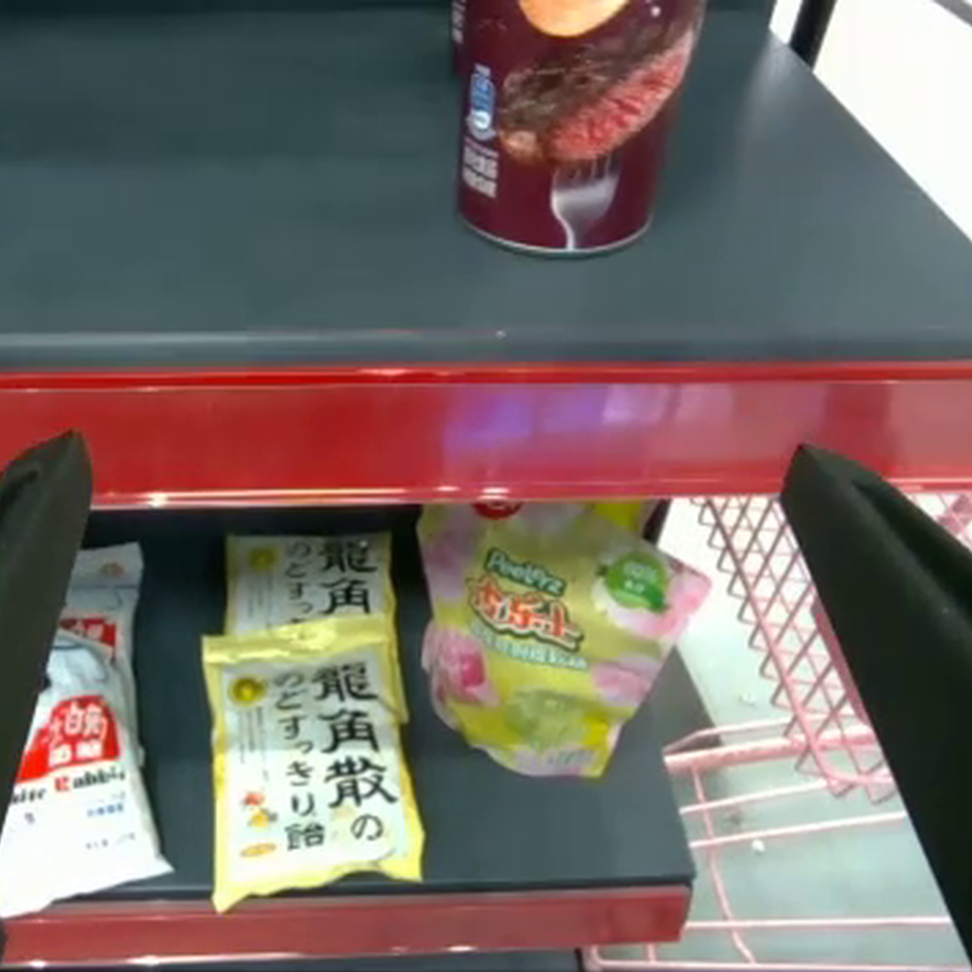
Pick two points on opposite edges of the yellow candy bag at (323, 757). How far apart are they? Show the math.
Real size ≈ 11.7 cm
Opposite edges: (214, 773), (401, 746)
Size in pixels = √((401 - 214)² + (773 - 746)²) = 189 px
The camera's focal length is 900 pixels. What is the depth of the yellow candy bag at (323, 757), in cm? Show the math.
Distance from the camera = focal length · real size / size in pixels = 900 · 11.7 / 189 = 55.7 cm
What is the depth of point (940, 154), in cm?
241.3
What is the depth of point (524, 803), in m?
0.57
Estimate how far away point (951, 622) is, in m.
0.09
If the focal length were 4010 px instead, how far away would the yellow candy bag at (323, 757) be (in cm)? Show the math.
Distance from the camera = focal length · real size / size in pixels = 4010 · 11.7 / 189 = 248.2 cm
